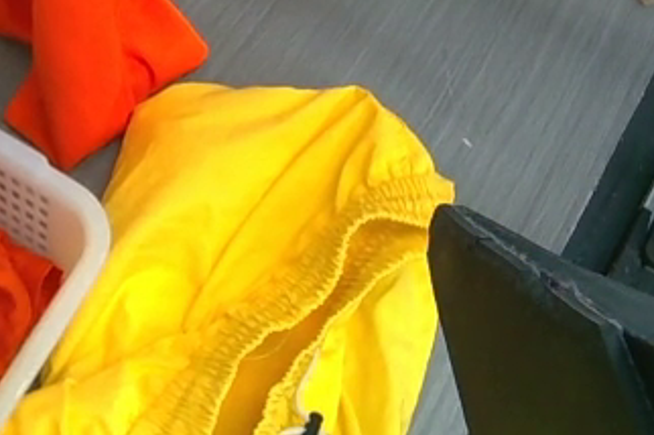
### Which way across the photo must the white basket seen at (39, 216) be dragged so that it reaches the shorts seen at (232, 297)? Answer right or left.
right

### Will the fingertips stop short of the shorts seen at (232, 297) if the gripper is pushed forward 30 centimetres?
no

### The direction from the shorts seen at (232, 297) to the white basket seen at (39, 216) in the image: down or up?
up

